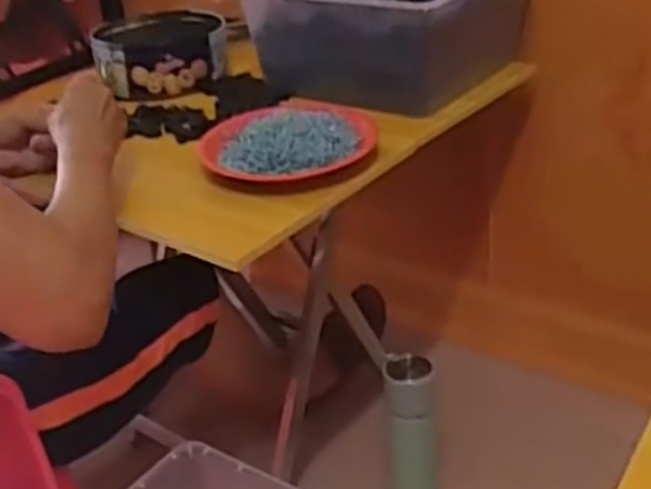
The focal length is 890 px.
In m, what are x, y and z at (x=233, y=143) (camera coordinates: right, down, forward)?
(-0.103, -0.113, 0.992)

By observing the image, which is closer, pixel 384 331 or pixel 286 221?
pixel 286 221

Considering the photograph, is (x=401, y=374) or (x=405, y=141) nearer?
(x=405, y=141)

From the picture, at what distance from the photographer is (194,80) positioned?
4.059ft

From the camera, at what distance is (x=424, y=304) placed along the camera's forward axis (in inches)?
58.99

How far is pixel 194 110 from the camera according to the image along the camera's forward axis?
1.178m

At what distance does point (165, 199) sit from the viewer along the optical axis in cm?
94.1

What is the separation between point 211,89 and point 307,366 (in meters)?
0.413

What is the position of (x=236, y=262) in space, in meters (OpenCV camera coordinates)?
(-0.084, 0.017, 0.833)

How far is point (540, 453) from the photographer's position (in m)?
1.263

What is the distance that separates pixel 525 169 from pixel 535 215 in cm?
7.2

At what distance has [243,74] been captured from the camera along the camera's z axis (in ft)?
4.248

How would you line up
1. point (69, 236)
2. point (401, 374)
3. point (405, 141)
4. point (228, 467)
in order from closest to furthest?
point (69, 236) → point (228, 467) → point (405, 141) → point (401, 374)

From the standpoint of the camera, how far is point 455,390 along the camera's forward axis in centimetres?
131.3

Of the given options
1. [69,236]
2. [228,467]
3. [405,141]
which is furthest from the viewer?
[405,141]

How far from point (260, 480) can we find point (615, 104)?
2.434 ft

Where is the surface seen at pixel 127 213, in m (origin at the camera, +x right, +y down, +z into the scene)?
(-0.211, -0.034, 0.940)

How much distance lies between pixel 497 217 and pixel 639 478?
869 millimetres

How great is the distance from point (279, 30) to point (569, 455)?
27.71 inches

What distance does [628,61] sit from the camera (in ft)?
4.000

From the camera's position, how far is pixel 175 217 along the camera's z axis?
913 millimetres

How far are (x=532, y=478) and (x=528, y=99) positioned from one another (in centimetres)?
55.5

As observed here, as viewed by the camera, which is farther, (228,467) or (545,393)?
(545,393)
